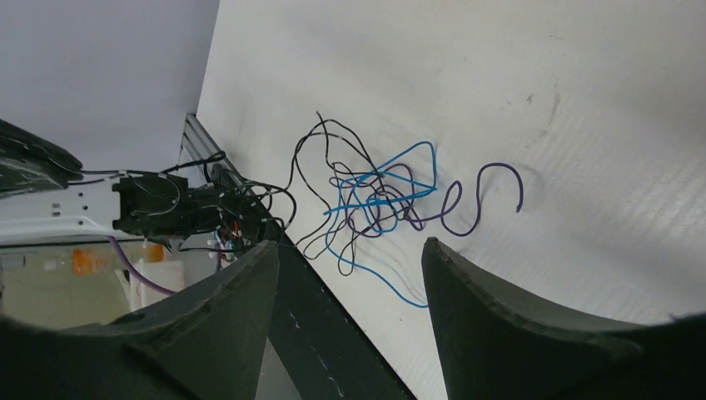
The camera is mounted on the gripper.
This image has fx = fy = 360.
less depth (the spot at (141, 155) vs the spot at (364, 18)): the spot at (364, 18)
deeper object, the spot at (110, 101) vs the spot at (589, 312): the spot at (110, 101)
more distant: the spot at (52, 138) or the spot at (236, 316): the spot at (52, 138)
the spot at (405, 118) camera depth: 30 cm
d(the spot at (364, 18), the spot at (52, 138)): 64 cm
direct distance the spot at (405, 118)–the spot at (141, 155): 66 cm
